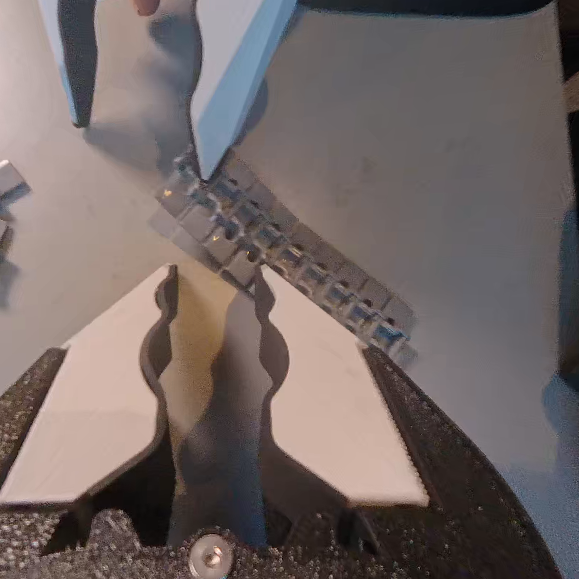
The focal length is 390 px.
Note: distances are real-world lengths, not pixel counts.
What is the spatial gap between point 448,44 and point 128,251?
184 millimetres

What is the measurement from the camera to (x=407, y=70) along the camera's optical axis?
20.4cm

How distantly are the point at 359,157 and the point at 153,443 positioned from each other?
0.16 metres

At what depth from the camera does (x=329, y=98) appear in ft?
0.62

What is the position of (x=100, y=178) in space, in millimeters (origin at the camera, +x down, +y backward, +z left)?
(-44, -149, 77)

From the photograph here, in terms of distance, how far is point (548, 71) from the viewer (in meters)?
0.23

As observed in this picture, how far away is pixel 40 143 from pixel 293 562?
0.17m

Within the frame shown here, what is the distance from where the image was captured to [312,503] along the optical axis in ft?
0.22

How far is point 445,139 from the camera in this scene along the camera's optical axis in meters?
0.20

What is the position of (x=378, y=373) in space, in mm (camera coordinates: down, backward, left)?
(20, -92, -19)

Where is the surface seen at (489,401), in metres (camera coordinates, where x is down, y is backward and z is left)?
(0.048, -0.178, -0.080)

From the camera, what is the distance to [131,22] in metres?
0.17

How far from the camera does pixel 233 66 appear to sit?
11.4 cm

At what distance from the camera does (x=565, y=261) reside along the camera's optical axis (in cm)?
20.6

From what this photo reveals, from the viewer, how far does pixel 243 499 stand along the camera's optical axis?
0.458 ft
